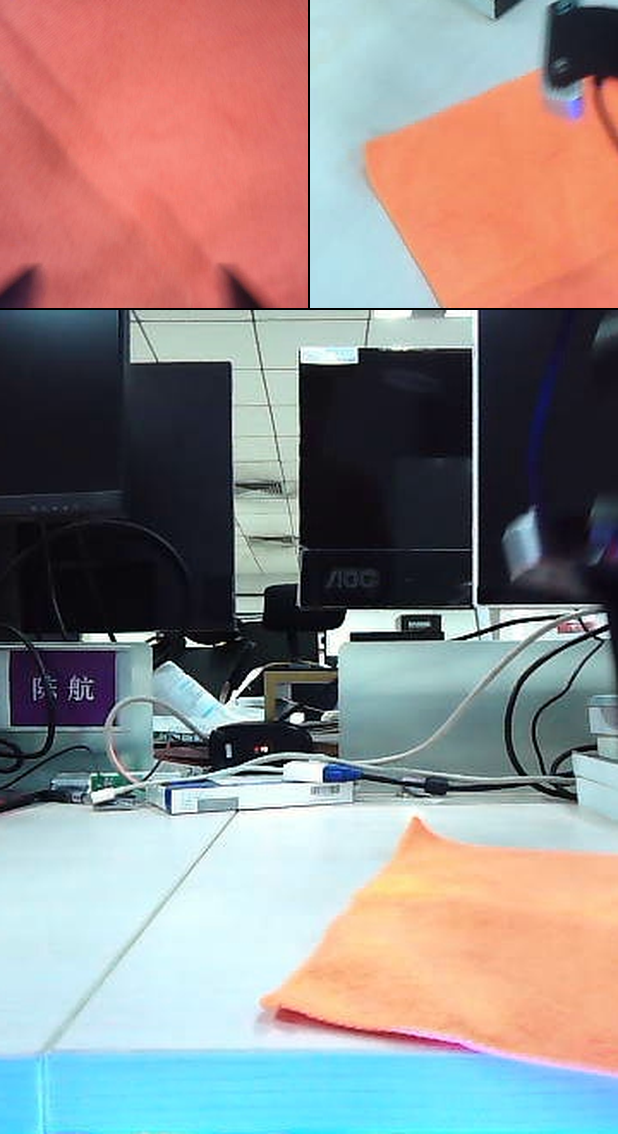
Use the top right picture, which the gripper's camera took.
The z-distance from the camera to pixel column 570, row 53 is fourteen inches.
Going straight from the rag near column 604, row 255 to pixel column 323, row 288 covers eight inches.
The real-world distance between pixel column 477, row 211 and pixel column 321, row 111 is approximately six inches.
